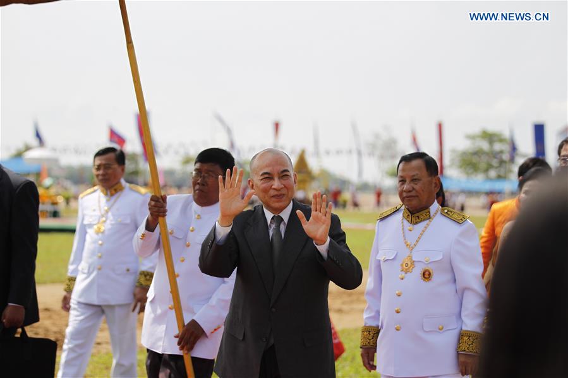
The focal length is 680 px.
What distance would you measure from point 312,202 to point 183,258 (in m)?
1.46

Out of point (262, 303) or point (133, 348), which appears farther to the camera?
point (133, 348)

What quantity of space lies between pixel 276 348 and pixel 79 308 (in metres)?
3.07

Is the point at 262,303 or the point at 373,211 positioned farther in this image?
the point at 373,211

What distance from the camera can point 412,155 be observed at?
4230 millimetres

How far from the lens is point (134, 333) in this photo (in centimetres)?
590

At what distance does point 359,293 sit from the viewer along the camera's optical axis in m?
12.0

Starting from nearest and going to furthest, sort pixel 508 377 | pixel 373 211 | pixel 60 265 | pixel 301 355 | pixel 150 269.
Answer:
pixel 508 377 < pixel 301 355 < pixel 150 269 < pixel 60 265 < pixel 373 211

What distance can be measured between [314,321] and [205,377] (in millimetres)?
1339

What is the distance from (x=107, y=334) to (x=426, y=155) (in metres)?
5.86

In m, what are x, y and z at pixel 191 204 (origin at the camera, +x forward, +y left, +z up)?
(4.70, 0.63, -0.11)

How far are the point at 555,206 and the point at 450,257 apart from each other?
9.76 feet

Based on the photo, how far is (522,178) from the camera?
183 inches

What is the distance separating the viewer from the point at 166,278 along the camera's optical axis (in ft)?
14.6

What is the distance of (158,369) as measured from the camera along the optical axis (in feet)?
14.8

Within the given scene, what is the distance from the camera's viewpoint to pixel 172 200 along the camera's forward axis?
4727 mm

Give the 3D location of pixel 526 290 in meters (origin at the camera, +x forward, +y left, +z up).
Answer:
(1.09, -0.39, -0.16)

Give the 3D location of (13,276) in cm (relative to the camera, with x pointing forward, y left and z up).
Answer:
(416, 165, -54)

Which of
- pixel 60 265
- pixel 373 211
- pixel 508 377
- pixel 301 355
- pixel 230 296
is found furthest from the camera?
pixel 373 211

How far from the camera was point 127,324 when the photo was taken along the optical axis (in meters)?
5.88

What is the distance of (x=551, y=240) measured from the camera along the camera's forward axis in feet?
3.54

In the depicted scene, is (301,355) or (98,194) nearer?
(301,355)

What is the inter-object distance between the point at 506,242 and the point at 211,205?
3.57m
